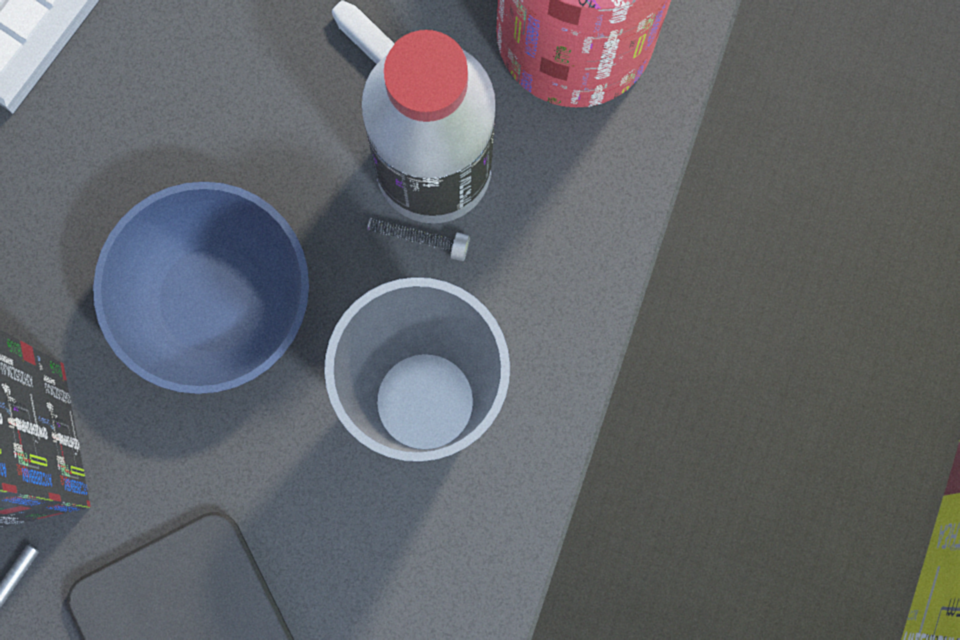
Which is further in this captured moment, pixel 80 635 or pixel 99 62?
pixel 99 62

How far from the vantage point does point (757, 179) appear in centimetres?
145.2

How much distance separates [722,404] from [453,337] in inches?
31.74

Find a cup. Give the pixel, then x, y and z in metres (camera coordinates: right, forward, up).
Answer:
(417, 369), at (-0.027, 0.692, -0.021)

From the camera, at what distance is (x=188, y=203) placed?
0.682m

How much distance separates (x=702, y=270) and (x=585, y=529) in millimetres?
251

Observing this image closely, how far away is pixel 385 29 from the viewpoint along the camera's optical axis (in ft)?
2.361

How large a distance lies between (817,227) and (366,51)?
0.815m

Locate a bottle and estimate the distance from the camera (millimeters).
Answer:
[430,127], 593 millimeters

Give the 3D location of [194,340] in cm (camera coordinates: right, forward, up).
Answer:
(-12.2, 69.3, -0.9)

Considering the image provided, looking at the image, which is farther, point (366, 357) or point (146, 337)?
point (146, 337)

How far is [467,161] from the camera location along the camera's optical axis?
621mm

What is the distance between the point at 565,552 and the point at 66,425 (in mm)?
782

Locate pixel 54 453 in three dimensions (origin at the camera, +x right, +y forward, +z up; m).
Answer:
(-0.168, 0.642, -0.053)

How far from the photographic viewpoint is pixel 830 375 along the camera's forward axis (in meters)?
1.425

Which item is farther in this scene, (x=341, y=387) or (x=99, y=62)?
(x=99, y=62)

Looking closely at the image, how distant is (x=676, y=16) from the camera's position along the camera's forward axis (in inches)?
28.42

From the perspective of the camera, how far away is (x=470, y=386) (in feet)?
2.261

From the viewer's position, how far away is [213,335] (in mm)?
694
